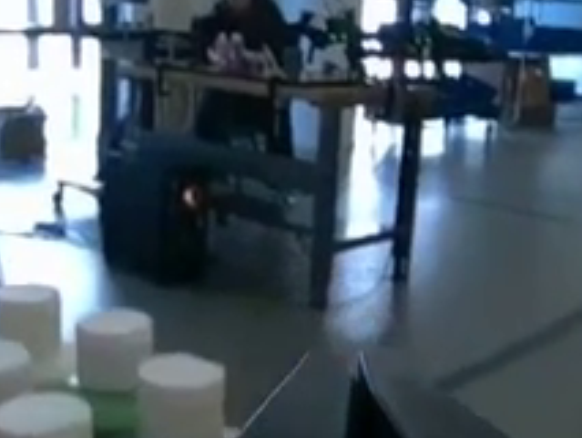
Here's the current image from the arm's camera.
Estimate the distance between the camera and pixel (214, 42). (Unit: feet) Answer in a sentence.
The camera is 12.5 feet from pixel (214, 42).
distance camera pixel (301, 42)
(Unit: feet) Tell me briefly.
Depth: 12.5 feet.
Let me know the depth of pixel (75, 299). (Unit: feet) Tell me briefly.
Estimated at 10.8 feet.
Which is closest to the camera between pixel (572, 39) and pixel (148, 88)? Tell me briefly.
Should be pixel (148, 88).
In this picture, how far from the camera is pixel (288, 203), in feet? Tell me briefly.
Around 12.0 feet.
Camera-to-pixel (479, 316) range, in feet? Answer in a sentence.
It's roughly 11.2 feet from the lens.
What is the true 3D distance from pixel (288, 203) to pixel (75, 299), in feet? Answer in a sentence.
The distance is about 3.1 feet.
